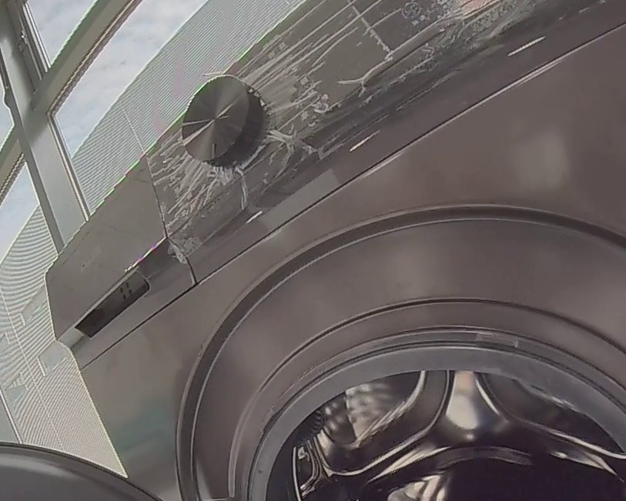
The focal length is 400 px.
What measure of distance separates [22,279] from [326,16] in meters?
2.124

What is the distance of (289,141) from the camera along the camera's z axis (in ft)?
0.801

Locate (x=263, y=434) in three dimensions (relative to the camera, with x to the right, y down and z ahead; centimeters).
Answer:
(-3.4, 13.6, 27.4)

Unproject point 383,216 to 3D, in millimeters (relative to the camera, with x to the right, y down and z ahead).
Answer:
(40, -20, 232)

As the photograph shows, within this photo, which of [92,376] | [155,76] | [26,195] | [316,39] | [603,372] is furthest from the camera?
[26,195]

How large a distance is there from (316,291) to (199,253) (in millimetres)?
90

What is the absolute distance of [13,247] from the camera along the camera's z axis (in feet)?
5.775

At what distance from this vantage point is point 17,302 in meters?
1.766

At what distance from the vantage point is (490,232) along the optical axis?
211 millimetres

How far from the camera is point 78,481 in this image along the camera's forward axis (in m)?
0.247

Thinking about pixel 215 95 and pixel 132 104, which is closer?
pixel 215 95

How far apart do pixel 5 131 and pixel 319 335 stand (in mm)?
2226

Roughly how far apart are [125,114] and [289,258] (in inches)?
56.24

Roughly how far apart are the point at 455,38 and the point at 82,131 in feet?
5.571

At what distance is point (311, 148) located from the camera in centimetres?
24.0

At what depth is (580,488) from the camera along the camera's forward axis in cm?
39.1

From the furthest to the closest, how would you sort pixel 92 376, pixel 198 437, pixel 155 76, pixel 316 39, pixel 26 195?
pixel 26 195 > pixel 155 76 > pixel 92 376 > pixel 198 437 > pixel 316 39

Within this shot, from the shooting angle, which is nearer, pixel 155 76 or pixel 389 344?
pixel 389 344

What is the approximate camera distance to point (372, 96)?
0.222 m

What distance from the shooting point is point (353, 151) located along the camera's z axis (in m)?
0.233

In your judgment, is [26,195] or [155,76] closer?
[155,76]

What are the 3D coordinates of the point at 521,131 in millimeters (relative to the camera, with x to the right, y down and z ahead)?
(106, -63, 199)

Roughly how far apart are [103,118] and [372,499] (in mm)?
1584
